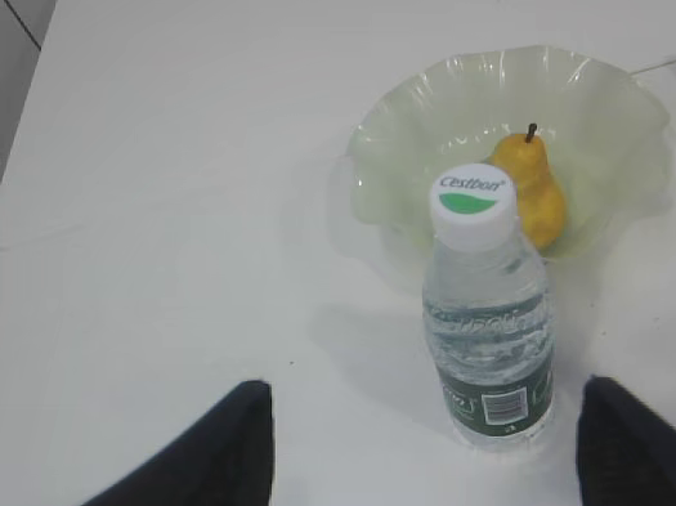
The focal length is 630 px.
Query: how far do the fingers have to go forward to get to the plate at x=618, y=112
(in millimetres)
Result: 358 mm.
Query: How far left or right of the fingertips is the plate at x=618, y=112, in millimetres?
Result: Right 141 mm.
